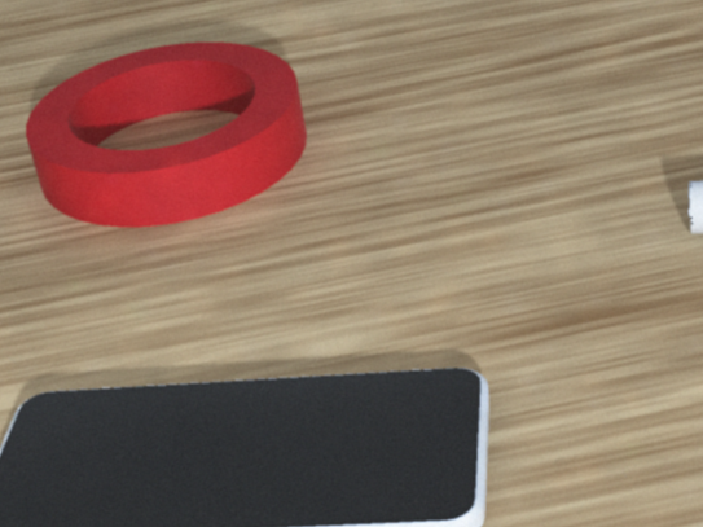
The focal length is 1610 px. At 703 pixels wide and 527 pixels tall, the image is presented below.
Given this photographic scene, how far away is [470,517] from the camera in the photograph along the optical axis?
44.5cm

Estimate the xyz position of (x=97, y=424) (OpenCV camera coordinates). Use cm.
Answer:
(-7.9, 5.0, 50.4)

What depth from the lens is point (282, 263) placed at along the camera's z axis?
58.2 centimetres

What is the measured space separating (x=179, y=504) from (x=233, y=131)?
196mm

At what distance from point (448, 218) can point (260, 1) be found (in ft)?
0.767

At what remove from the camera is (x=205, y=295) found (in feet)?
1.874

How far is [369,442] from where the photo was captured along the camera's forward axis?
1.565 ft

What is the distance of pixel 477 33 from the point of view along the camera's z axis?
0.719m

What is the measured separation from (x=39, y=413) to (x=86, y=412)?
1.5 cm

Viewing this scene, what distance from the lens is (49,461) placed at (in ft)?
1.612

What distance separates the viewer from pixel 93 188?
614 mm

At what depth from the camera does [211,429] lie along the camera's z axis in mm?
493

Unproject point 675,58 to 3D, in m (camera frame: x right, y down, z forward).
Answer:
(0.136, -0.086, 0.672)

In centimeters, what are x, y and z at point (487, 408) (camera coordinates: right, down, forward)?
(4.1, 4.4, 48.6)

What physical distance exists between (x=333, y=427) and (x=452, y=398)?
3.7cm

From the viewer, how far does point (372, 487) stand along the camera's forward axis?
1.508ft
